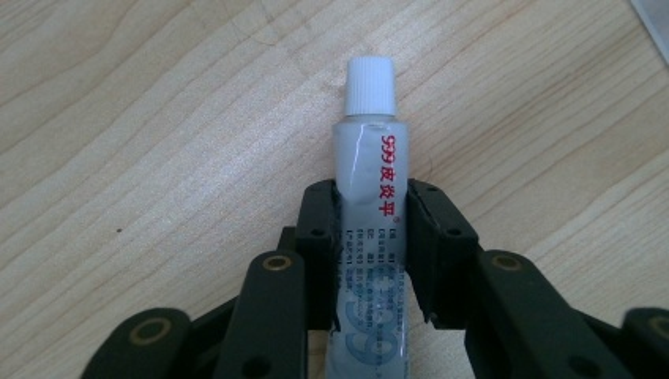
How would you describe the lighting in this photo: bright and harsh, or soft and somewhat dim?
The lighting is soft and somewhat dim.
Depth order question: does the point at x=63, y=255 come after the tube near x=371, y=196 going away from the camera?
Yes
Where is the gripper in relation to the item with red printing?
The gripper's black fingers are on either side of it.
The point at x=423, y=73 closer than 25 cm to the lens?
Yes
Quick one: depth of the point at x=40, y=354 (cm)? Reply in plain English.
11.4 cm, roughly.
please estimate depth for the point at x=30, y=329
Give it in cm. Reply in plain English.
I'd estimate 11.3 cm.
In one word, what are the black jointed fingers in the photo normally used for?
Gripping
